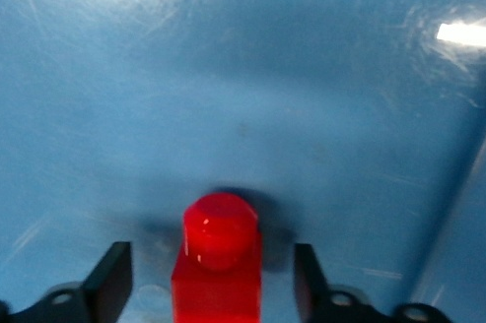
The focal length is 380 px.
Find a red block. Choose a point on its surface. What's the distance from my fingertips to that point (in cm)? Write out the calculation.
Where the fingertips would meet: at (211, 274), depth ≈ 16.4 cm
Red block: at (216, 278), depth ≈ 13.2 cm
Forward = object depth − fingertip depth = 13.2 − 16.4 = -3.2 cm
Right of the fingertips ≈ 0.4 cm
Down from the fingertips ≈ -1.1 cm
Straight-line distance = √(forward² + right² + down²) = √((-3.2)² + 0.4² + (-1.1)²) = 3.4 cm
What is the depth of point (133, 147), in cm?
14.8
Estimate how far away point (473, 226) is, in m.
0.14
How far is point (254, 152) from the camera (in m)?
0.15
